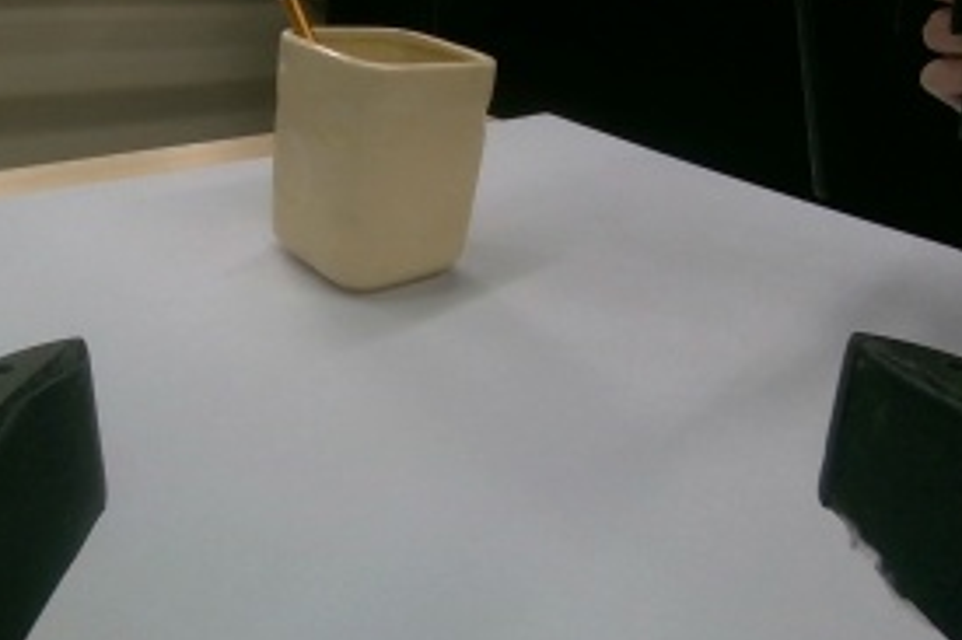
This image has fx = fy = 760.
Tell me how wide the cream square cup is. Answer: In reality, the cream square cup is 9.8 cm wide.
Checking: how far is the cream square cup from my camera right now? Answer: The photo places the cream square cup at a depth of 31.5 cm.
